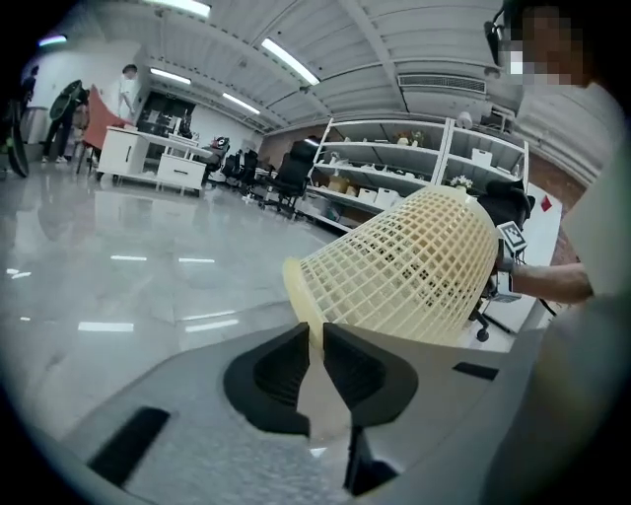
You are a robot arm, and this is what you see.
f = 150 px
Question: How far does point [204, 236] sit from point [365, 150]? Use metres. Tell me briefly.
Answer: The vector from point [365, 150] to point [204, 236] has a length of 2.45 meters.

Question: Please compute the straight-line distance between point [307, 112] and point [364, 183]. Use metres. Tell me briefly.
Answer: The estimated distance from point [364, 183] to point [307, 112] is 3.23 meters.

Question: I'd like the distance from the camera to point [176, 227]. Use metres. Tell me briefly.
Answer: Along the camera's viewing axis, point [176, 227] is 0.47 meters out.

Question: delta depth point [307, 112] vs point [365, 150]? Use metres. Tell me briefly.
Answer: The depth of point [307, 112] exceeds that of point [365, 150] by 1.44 meters.

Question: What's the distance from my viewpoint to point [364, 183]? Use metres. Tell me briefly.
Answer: Point [364, 183] lies at roughly 2.43 meters from the camera.

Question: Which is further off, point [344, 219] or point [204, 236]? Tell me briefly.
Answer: Given point [344, 219] and point [204, 236], the farther one from the lens is point [344, 219].

